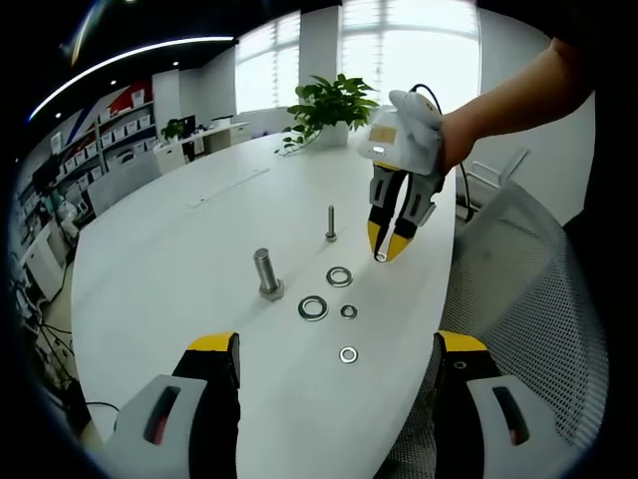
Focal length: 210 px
Q: For the white table at (180, 250) and the potted plant at (334, 100), whose distance to the camera is larger? Tell me briefly.
A: The potted plant, it's more distant.
Q: For the thin small bolt at (331, 223) and the large bolt at (266, 272), whose distance to the camera is larger? Tell me briefly.
A: The thin small bolt, it's more distant.
Q: For the spot at (225, 311) and the spot at (171, 229), whose distance to the camera is larger? Tell me briefly.
A: The spot at (171, 229), it's more distant.
Q: For the spot at (363, 316) and the spot at (251, 399), whose distance to the camera is larger? Tell me briefly.
A: The spot at (363, 316), it's more distant.
Q: Guess how far the spot at (381, 294) is from the lens. Roughly is fine. Tell me briefly.
A: The spot at (381, 294) sits about 10 in away.
Q: At what distance from the camera does the spot at (155, 277) appear? Roughly is fine. Tell me briefly.
A: I'd say 10 in.
